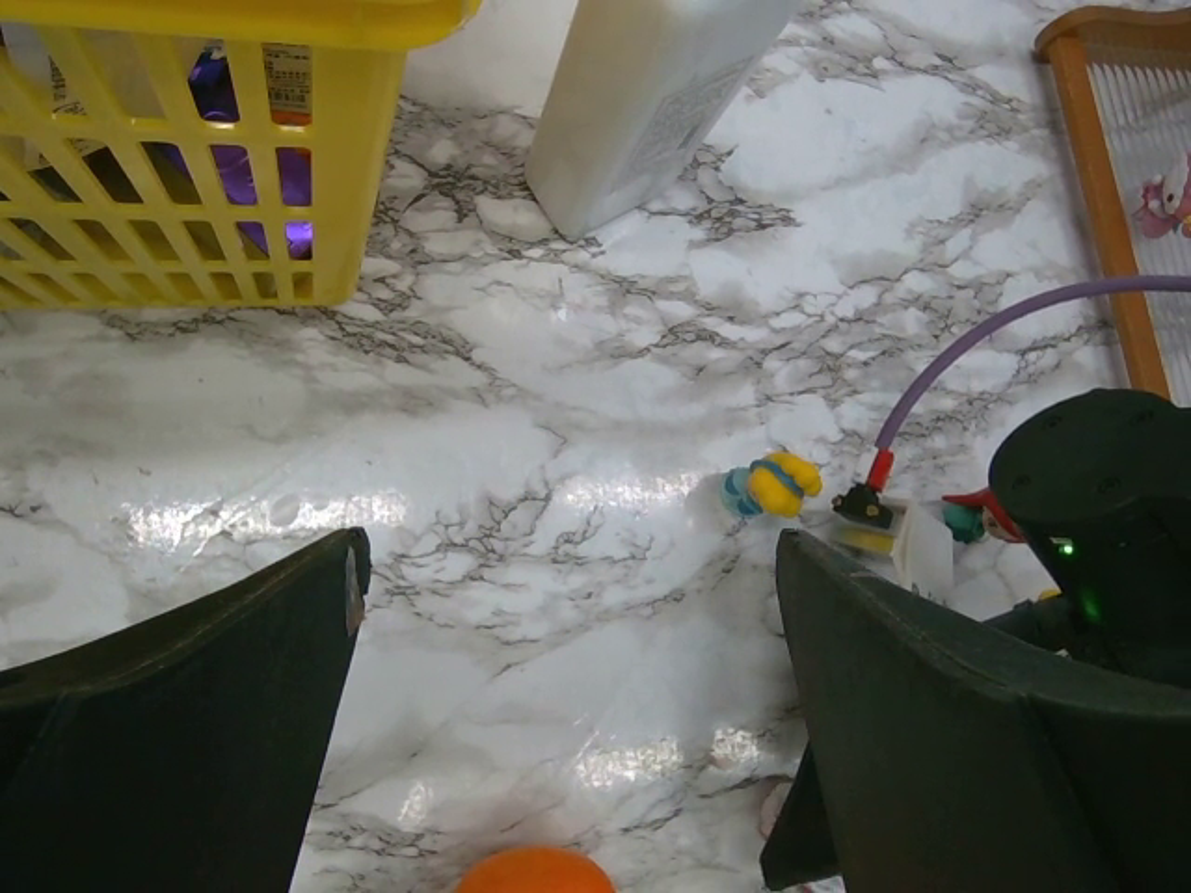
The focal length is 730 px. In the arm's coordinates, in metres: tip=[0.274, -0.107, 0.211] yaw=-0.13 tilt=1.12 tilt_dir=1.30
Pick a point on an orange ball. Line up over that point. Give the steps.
Orange ball: pixel (527, 866)
Spot straight below the gripper: (466, 587)
Gap right in the picture ≈ 0.023 m
Gap up in the picture ≈ -0.107 m
Picture right, in the arm's axes = (cos(yaw), sin(yaw)) = (cos(-0.13), sin(-0.13)) = (0.992, -0.130)
Picture up, in the arm's axes = (-sin(yaw), cos(yaw)) = (0.130, 0.992)
Move = gap right * picture right + gap up * picture up = 0.023 * (0.992, -0.130) + (-0.107) * (0.130, 0.992) = (0.009, -0.109) m
Target = tip + move = (0.274, -0.107) + (0.009, -0.109) = (0.283, -0.216) m
Distance to move = sqrt(0.009^2 + (-0.109)^2) = 0.109 m
Lined up already (within 0.02 m)? 0.109 >= 0.02, so no
